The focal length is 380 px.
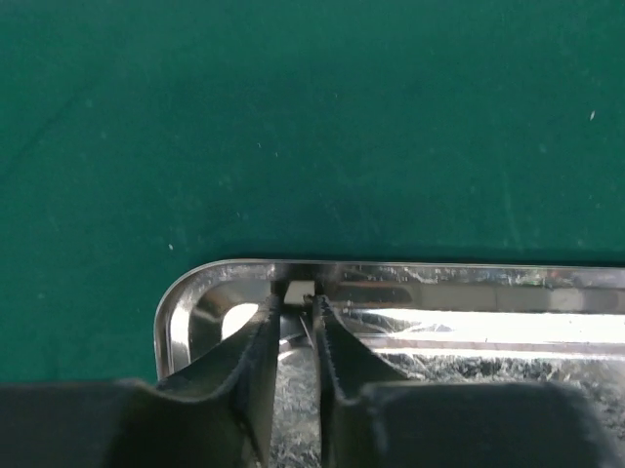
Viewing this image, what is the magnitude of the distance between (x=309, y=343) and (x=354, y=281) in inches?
1.31

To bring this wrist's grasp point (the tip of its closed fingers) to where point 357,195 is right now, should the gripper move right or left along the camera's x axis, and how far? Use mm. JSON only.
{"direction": "right", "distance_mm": 22}

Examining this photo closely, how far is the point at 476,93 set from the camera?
128mm

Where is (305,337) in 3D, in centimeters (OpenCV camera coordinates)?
(-0.6, 4.1, 15.5)

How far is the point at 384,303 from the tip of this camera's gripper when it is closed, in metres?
0.03

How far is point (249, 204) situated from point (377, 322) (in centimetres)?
6.8

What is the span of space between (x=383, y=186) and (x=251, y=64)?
6.3 centimetres

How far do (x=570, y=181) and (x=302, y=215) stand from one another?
9.6 cm

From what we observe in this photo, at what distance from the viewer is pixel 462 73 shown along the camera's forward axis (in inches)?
5.00

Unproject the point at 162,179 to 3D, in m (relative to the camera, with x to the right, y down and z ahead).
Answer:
(-0.059, -0.022, 0.143)

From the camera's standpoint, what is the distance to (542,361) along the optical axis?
0.15 m

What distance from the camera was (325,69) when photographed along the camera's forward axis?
130 mm

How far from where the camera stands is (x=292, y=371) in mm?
159

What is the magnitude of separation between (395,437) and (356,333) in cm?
12.4

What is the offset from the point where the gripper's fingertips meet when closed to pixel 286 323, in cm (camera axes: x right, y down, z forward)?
(-0.5, 1.0, 0.5)

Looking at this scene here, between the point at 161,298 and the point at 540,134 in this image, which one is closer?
the point at 540,134

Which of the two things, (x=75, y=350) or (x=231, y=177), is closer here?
(x=231, y=177)

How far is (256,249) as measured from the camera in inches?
5.79

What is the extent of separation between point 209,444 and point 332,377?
1.10 inches

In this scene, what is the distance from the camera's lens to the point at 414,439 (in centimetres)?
3.1

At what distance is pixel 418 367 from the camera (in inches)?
6.07

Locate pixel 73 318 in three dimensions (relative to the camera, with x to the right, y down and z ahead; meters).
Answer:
(-0.104, 0.035, 0.160)

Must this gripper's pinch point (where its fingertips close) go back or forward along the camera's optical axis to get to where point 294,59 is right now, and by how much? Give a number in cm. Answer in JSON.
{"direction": "back", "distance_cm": 1.9}

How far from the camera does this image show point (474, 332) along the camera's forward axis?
0.15 m
